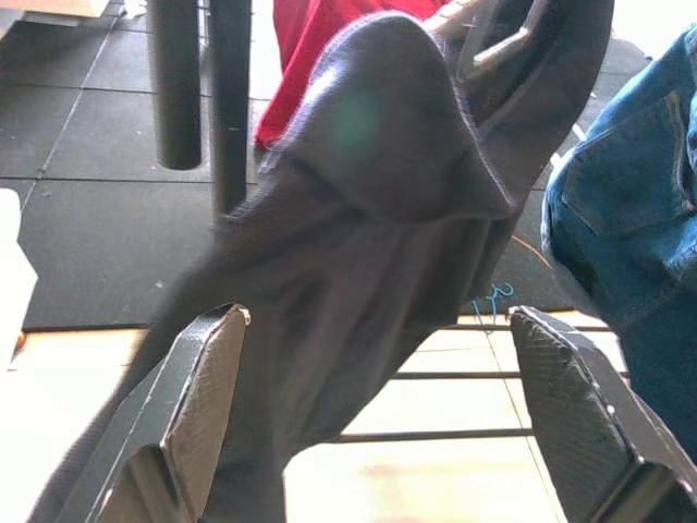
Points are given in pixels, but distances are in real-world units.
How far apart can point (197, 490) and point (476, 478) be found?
2.877 feet

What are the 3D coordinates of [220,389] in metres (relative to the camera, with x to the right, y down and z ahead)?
(-0.026, 0.025, 0.087)

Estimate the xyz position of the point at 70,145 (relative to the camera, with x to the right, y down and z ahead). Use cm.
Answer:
(-71.4, -29.2, 112.0)

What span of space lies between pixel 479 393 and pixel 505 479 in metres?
0.165

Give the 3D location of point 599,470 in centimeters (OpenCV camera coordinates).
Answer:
(3.9, 3.3, 7.0)

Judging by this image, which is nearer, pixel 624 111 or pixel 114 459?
pixel 114 459

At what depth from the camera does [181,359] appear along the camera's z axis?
7.9cm

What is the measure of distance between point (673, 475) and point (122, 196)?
114.9 centimetres

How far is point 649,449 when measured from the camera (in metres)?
0.063

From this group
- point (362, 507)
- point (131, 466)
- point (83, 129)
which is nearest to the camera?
point (131, 466)

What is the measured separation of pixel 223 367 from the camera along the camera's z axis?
0.291 ft

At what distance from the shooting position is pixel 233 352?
3.78 inches

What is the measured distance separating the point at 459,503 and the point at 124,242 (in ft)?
2.792

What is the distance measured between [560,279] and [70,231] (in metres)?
0.958

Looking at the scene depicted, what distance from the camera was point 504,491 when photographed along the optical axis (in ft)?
2.694

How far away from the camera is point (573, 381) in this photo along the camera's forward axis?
80mm

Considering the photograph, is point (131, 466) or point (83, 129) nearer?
point (131, 466)

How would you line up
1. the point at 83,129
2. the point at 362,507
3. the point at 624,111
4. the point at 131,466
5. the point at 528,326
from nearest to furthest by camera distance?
the point at 131,466 → the point at 528,326 → the point at 624,111 → the point at 362,507 → the point at 83,129

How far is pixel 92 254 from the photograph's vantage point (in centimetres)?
92.3

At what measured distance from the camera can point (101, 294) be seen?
0.873 m

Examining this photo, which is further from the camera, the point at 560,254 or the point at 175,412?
the point at 560,254

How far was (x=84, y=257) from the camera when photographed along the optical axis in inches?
36.07

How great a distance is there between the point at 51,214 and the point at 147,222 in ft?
0.664
